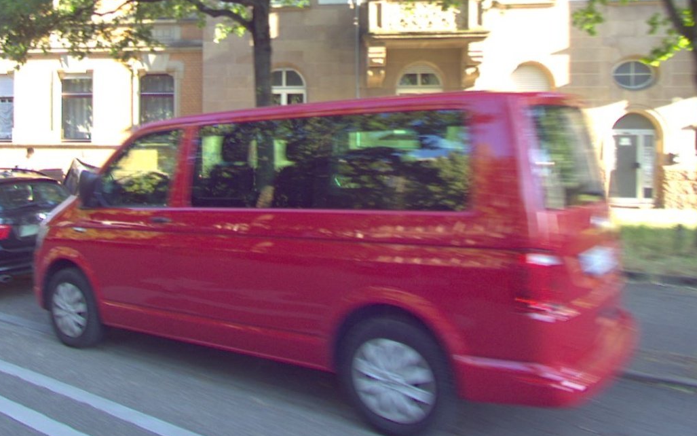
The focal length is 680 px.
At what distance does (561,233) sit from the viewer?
11.8ft

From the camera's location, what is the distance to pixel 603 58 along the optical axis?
19971mm

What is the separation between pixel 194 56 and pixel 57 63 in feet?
14.0

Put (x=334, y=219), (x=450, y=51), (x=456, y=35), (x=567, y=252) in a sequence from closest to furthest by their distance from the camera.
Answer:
(x=567, y=252)
(x=334, y=219)
(x=456, y=35)
(x=450, y=51)

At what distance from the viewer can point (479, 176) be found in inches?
145

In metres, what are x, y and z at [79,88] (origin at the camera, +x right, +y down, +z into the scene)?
(-8.33, -3.86, 19.83)

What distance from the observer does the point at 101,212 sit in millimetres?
5191

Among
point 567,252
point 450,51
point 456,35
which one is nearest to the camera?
point 567,252

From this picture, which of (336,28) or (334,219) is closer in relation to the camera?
(334,219)

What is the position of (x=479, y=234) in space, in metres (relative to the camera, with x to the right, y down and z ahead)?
(0.65, 0.08, 3.68)

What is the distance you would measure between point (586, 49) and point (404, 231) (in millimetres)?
17864

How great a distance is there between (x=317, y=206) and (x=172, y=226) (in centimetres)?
125

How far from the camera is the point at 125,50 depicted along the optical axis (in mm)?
15741

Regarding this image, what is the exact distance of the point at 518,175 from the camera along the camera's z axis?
3595 mm

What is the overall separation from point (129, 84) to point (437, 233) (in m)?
17.5

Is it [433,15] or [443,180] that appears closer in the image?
[443,180]

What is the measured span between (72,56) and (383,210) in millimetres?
13876

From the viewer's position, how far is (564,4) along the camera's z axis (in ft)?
65.0

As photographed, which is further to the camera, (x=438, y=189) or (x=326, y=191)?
(x=326, y=191)

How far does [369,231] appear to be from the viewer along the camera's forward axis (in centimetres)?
396

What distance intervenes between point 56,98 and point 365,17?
9540 millimetres

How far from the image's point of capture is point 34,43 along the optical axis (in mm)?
14492

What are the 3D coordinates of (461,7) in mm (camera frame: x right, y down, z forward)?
(2495, -4597, 15552)
